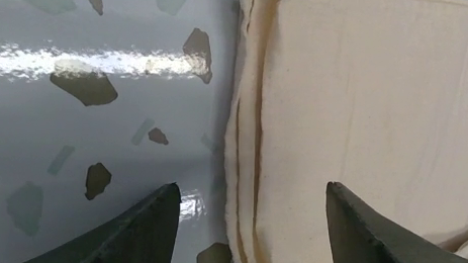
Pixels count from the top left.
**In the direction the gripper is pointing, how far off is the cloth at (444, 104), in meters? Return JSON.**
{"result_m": 0.109}

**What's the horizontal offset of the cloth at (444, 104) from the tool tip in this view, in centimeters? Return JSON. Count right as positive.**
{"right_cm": 12.6}

